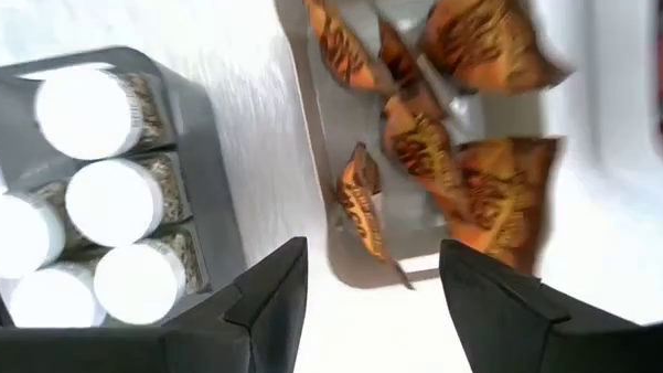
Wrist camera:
Q: The point seen at <307, 135> from point <71, 249>, distance, in mm? No need to be exact.
A: 169 millimetres
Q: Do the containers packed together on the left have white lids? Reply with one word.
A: Yes
Q: Less than 520 millimetres between the lens and point <157, 21>? Reply YES or NO.
A: YES
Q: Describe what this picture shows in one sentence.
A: A robot gripper's two black fingers point toward a tray of crumpled orange packets, with a dark grey bin of white-lidded jars on the left.
Q: Which is at less depth: the point seen at <307, 135> or point <71, 249>?
A: point <71, 249>
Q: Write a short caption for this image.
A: Orange packets in a tray beside a bin of white-topped jars, seen from above a black gripper.
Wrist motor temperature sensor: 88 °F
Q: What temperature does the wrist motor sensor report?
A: The wrist motor sensor reports 88 °F.
